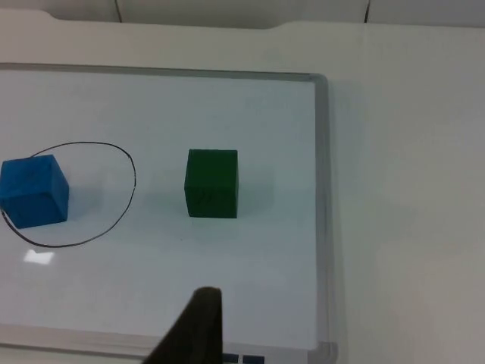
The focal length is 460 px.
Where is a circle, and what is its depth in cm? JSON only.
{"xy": [14, 229], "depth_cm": 47.0}
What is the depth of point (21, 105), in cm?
59.5
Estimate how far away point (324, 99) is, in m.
0.580
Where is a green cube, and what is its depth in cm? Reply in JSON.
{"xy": [211, 186], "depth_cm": 42.8}
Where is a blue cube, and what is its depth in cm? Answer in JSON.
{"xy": [34, 187], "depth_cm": 43.3}
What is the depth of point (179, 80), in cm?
61.5
